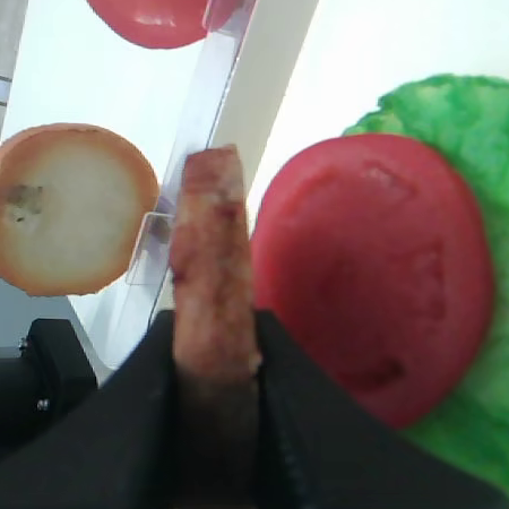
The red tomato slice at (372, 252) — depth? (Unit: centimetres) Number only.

15.0

